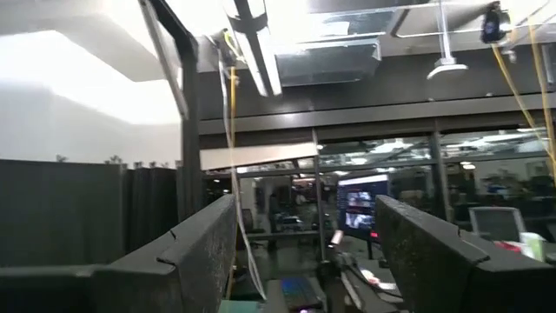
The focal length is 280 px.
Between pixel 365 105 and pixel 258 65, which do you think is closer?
pixel 258 65

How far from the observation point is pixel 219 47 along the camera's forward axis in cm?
321.8

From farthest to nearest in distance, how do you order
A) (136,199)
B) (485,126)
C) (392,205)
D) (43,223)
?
(485,126) > (136,199) > (43,223) > (392,205)

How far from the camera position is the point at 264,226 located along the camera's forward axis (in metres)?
3.68

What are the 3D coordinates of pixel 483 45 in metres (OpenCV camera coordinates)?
(2.472, -1.367, 3.436)

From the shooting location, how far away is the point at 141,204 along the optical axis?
2.59 m

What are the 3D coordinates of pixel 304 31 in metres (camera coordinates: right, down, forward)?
(0.181, -1.075, 2.420)

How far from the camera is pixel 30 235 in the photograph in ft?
5.95

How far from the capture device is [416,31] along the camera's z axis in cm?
325.4

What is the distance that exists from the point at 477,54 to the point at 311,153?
7.877ft

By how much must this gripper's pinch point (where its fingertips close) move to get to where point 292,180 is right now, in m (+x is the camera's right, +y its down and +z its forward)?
(0.106, 0.298, 3.585)

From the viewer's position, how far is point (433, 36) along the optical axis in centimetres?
328.9

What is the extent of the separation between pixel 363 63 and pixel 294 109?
40.28 inches

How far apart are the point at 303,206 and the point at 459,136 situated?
2.17m

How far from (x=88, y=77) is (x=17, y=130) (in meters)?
0.73

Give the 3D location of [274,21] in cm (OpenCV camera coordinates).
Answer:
(-6.9, -108.9, 225.9)

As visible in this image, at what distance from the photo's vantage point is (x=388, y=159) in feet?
11.78

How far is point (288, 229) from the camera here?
363.7 centimetres

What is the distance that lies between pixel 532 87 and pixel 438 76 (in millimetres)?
2027

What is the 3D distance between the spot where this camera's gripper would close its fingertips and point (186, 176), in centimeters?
68.5

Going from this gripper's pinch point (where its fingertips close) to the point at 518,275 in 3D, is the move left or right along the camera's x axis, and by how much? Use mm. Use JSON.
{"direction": "right", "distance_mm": 31}

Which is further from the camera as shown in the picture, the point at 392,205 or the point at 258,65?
the point at 258,65

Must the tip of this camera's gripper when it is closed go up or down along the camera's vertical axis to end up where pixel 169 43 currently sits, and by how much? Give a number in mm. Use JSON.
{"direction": "up", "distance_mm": 311}

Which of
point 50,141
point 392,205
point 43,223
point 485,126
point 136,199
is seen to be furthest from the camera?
point 485,126

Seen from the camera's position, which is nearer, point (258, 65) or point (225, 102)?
point (258, 65)

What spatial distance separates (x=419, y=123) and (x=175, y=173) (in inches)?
116.55

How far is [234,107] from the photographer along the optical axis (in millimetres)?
3692
